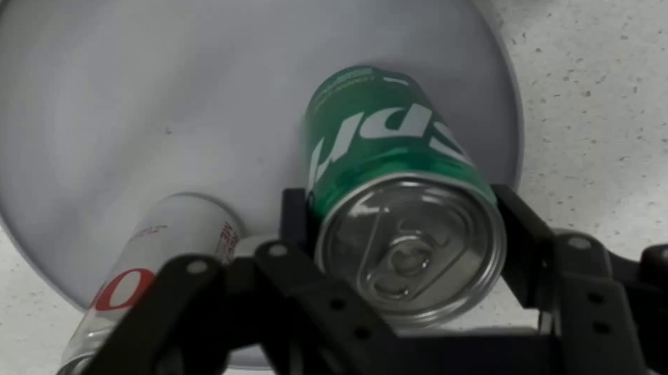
point (264, 246) vs point (241, 223) closest = point (264, 246)
point (302, 199) vs point (193, 39) closest = point (302, 199)
point (648, 364) vs point (88, 226) closest = point (648, 364)
measured distance point (264, 246) to point (193, 39) (centimeters) = 13.8
